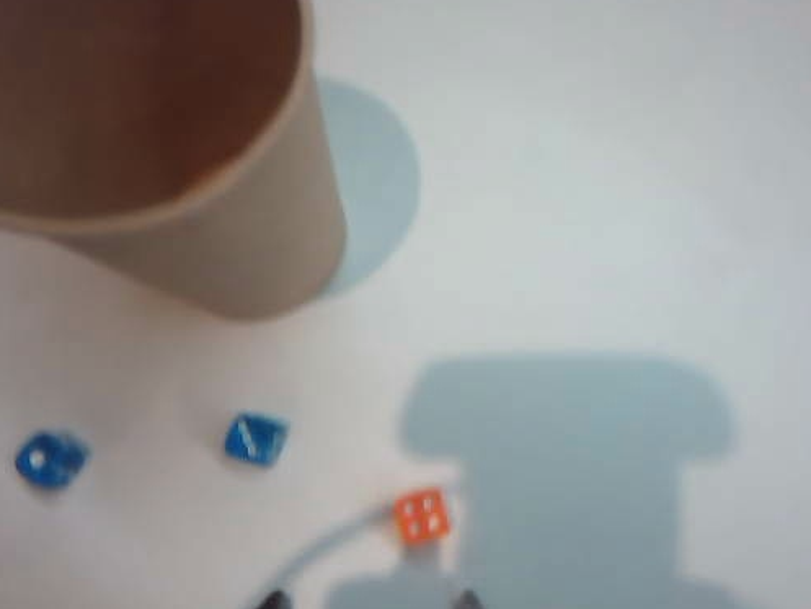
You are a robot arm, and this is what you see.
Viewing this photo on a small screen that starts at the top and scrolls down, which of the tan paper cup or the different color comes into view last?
The different color.

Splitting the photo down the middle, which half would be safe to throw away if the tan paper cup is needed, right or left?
Right.

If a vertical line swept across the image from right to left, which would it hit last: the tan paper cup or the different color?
The tan paper cup.

